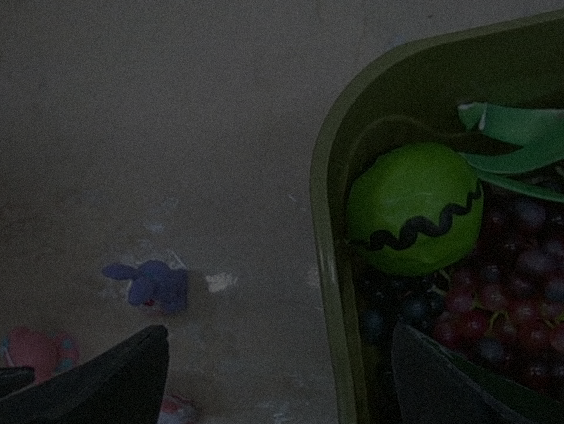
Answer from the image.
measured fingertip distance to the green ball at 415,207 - 13.8 cm
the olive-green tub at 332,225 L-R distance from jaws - right by 2.6 cm
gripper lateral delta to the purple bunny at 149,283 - left by 9.7 cm
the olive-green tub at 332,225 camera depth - 23.0 cm
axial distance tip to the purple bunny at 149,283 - 13.5 cm
